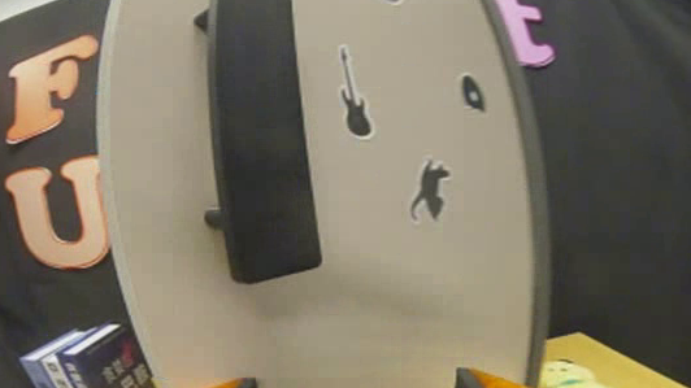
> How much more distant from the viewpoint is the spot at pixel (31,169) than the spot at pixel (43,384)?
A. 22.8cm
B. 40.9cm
B
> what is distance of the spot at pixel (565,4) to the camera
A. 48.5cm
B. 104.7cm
B
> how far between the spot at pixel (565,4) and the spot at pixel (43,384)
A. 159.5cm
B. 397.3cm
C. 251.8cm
A
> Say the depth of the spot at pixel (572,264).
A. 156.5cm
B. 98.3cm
B
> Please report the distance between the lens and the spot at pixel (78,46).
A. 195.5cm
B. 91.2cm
B
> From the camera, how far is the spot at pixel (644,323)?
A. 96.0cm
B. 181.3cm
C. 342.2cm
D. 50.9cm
A
